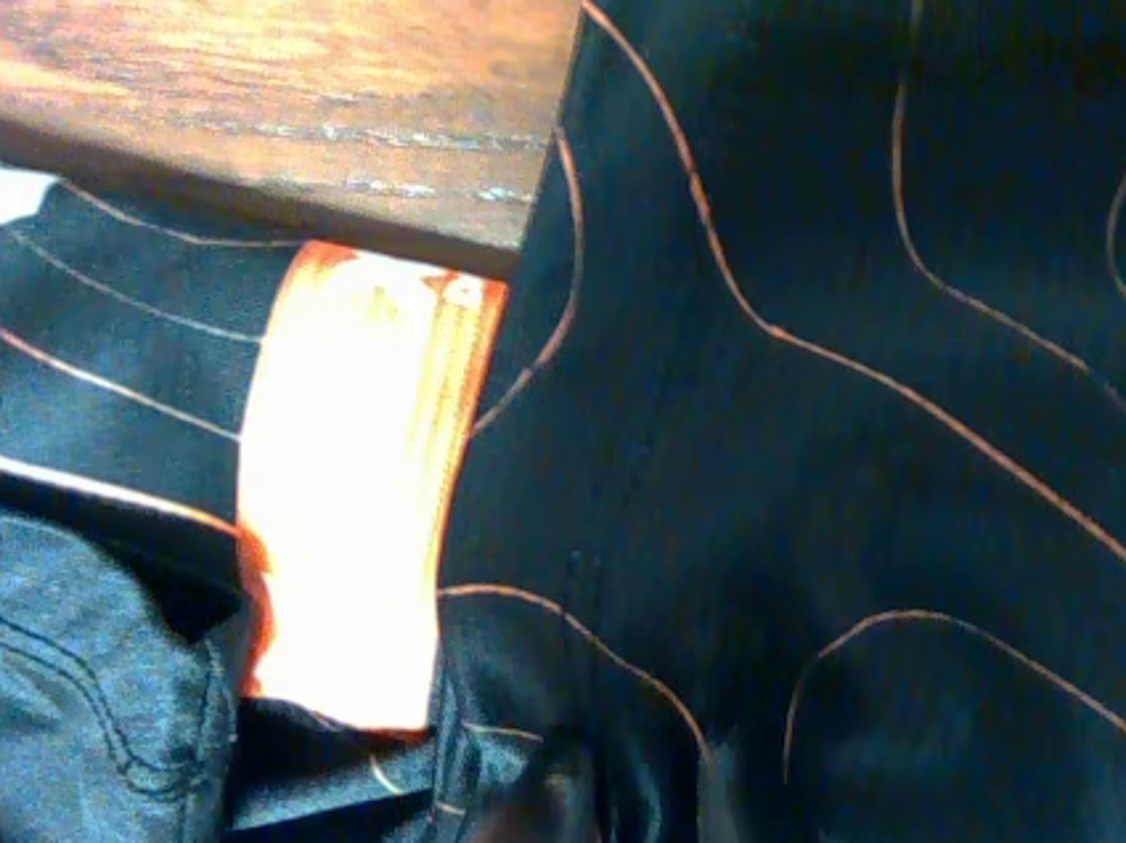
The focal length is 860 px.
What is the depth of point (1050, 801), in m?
0.092
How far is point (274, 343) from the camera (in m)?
0.094
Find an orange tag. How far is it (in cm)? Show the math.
Pixel: (380, 330)
Edge pixels: (309, 708), (392, 259)
Apparent span = sqrt((392 - 309)**2 + (708 - 259)**2) = 457 px
Real span ~ 5.4 cm
Depth = focal length * real span / apparent span = 860 * 5.4 / 457 = 10.2 cm
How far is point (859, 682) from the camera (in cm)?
9.5
